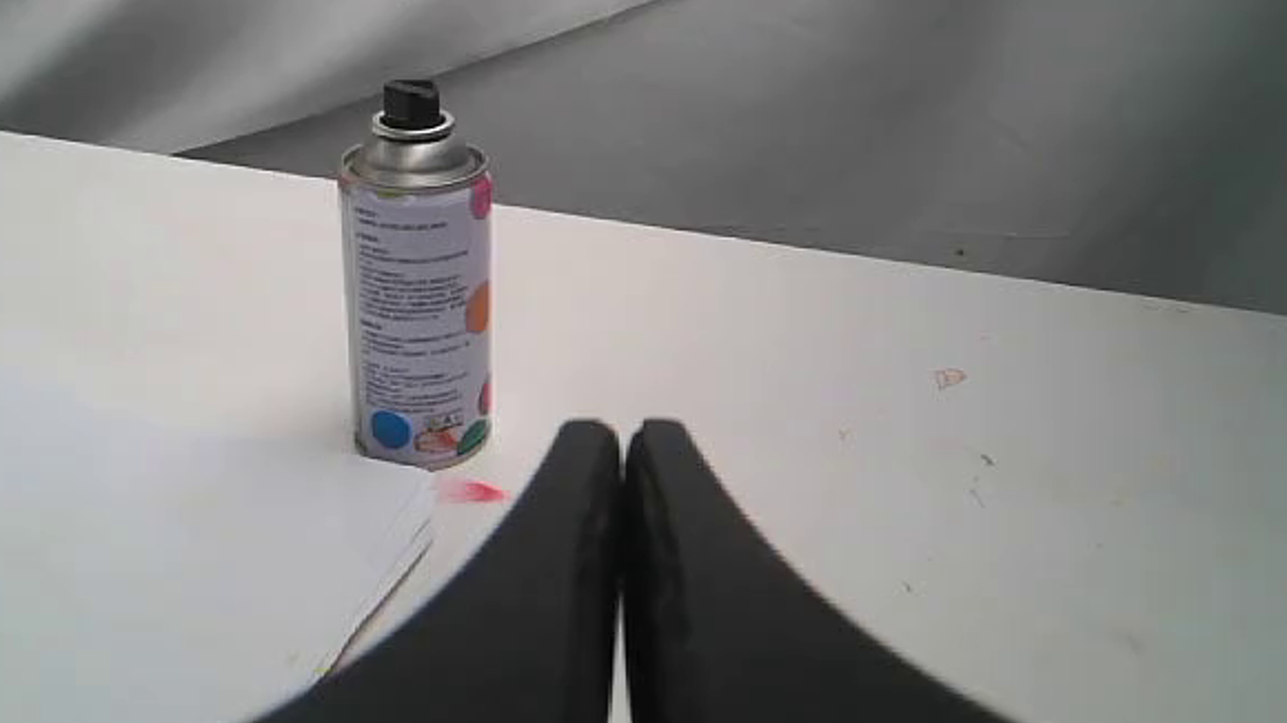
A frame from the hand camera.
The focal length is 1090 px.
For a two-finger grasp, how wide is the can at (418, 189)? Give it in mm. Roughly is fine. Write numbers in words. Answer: fifty-eight millimetres
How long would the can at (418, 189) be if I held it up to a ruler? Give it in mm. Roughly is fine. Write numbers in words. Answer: one hundred sixty-three millimetres
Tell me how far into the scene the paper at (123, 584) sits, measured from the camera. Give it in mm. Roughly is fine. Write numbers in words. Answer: four hundred twelve millimetres
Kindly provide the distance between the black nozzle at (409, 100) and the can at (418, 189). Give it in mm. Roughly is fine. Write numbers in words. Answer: thirty-seven millimetres
